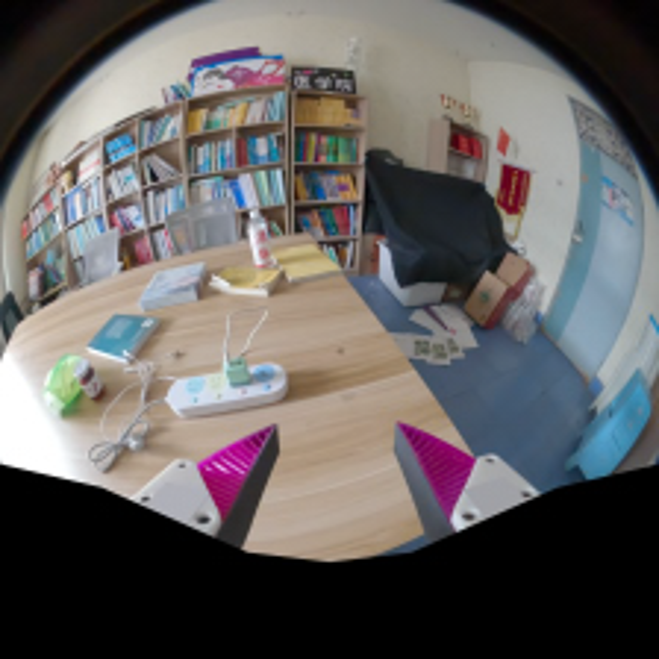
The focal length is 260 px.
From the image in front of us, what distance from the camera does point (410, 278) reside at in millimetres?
1820

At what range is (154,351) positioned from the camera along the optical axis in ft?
1.762

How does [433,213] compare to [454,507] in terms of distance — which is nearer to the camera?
[454,507]

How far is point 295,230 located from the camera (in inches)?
81.00

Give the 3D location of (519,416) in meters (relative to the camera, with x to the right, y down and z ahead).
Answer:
(1.138, 0.525, 1.159)

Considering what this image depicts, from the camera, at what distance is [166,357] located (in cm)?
52.1

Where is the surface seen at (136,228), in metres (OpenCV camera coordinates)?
(-1.616, -0.845, 1.551)

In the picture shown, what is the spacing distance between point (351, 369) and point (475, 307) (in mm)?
1739

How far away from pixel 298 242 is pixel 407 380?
0.804m

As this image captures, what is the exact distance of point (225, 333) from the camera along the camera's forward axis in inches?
23.44

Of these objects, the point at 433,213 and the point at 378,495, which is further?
the point at 433,213

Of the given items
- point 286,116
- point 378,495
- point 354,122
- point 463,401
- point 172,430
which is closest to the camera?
point 378,495

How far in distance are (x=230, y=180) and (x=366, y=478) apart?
206.8 cm

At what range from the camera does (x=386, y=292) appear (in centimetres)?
217.7

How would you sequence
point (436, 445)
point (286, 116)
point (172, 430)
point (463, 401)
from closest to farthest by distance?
point (436, 445) < point (172, 430) < point (463, 401) < point (286, 116)

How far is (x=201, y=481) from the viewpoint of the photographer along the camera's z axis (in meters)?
0.082

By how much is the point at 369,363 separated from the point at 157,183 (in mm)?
2051

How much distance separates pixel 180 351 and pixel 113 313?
462 mm

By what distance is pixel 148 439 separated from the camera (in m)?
0.351

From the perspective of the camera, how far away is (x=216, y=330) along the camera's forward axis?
1.981ft

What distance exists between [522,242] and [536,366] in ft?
3.912

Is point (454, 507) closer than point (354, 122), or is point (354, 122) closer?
point (454, 507)

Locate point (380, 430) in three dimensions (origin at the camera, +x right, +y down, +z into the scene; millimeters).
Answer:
(85, 170, 402)
